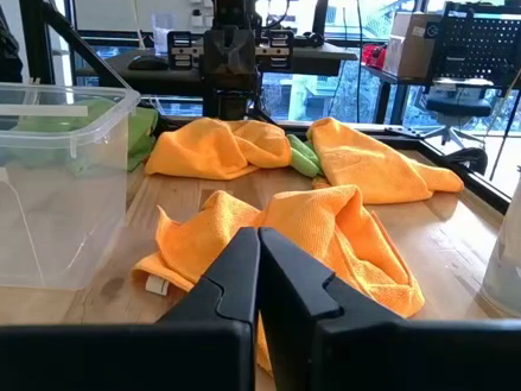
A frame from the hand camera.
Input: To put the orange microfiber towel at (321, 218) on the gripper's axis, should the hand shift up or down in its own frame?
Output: To aim directly at the orange microfiber towel at (321, 218), the end effector must shift, in its own frame, down.
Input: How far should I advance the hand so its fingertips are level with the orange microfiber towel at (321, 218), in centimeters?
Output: The approach depth from the fingertips to the orange microfiber towel at (321, 218) is about 23 centimeters.
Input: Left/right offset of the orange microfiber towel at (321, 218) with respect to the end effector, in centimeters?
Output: The side offset from the fingertips to the orange microfiber towel at (321, 218) works out to 8 centimeters to the right.
